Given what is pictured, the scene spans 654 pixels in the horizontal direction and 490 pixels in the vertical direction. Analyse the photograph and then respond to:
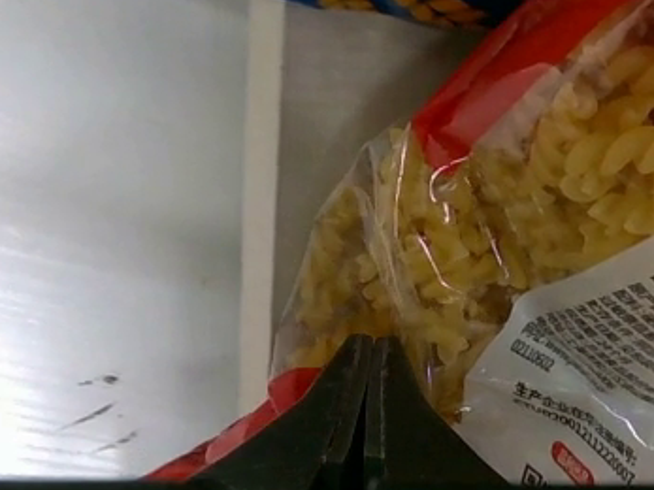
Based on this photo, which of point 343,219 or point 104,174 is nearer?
point 343,219

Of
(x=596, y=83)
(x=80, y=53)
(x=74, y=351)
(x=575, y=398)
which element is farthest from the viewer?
(x=74, y=351)

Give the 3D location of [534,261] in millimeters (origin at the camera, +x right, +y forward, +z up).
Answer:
(37, 127, -3)

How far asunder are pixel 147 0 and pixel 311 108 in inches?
2.17

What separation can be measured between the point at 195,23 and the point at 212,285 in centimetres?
7.4

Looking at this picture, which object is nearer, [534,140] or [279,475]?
[279,475]

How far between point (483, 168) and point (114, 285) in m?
0.12

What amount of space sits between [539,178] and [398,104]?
5.5 centimetres

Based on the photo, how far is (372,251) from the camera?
0.14 meters

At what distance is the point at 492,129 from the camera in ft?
0.41

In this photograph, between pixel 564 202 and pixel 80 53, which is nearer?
pixel 564 202

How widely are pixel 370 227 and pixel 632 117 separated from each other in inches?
2.10

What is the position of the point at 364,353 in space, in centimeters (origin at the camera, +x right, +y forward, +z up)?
(0.7, 12.8, -1.9)

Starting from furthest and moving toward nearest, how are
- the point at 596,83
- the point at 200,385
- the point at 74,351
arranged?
the point at 200,385 → the point at 74,351 → the point at 596,83

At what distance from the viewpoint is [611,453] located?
5.33 inches

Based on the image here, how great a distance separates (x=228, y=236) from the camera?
0.724 feet

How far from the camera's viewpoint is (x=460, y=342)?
0.453ft

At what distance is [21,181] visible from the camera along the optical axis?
0.19 m

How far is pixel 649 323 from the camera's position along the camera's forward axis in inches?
4.82

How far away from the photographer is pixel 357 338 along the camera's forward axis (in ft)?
0.45

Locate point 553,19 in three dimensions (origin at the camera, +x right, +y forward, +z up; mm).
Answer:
(37, 118, 37)

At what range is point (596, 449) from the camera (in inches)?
5.34

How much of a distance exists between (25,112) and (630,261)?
14.1 centimetres
